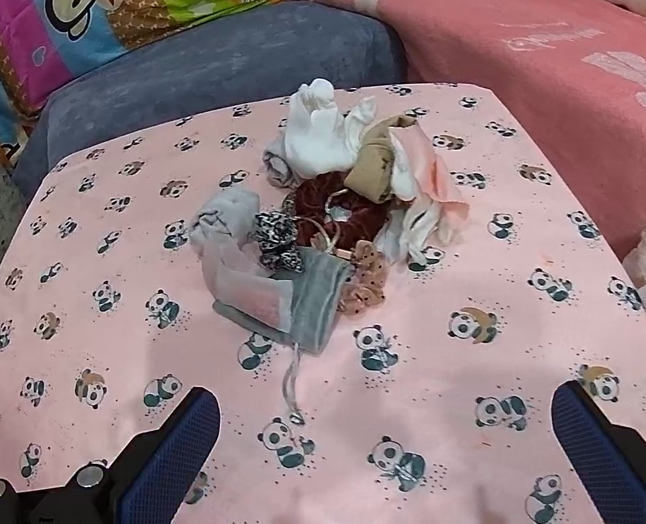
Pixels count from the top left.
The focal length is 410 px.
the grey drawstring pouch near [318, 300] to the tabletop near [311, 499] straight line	0.129 metres
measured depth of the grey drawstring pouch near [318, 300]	0.272 metres
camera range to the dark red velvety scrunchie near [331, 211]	0.337 metres
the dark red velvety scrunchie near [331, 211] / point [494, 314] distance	0.154 metres
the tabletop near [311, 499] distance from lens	0.212 metres
